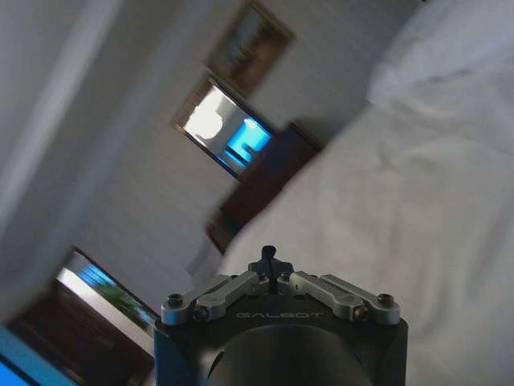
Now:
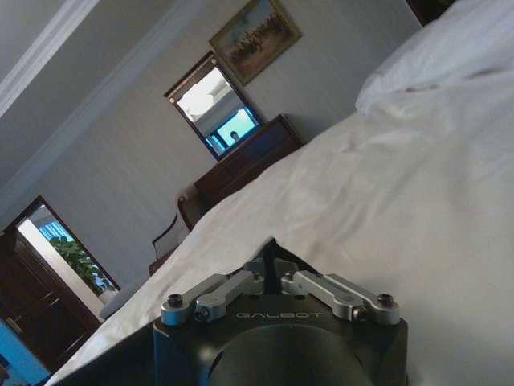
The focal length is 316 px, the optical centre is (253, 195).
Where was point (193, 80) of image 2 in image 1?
[195, 102]
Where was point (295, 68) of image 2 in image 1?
[295, 71]
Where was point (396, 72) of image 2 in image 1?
[413, 62]
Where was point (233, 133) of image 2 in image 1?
[247, 148]
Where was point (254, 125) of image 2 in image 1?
[266, 137]
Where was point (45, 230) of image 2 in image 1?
[87, 277]
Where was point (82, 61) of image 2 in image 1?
[88, 110]
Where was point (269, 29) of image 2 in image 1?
[262, 39]
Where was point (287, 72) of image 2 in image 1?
[289, 77]
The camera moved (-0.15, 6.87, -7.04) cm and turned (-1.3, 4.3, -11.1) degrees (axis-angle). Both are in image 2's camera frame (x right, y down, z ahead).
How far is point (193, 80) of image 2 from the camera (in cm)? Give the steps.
Same point in image 1: (195, 102)
Lens distortion: small
Without the rotation = (195, 102) rotated by (1.3, -4.3, 11.1) degrees = (190, 81)
Shift in x = 190 - 193 = -3 px, too small to triangulate
Depth by eye ≈ 347.6 cm
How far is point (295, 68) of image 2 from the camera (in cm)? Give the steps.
Same point in image 1: (295, 71)
Lens distortion: small
Without the rotation = (295, 71) rotated by (1.3, -4.3, 11.1) degrees = (295, 72)
Shift in y = 72 - 68 = 4 px, too small to triangulate
Depth by eye ≈ 331.4 cm
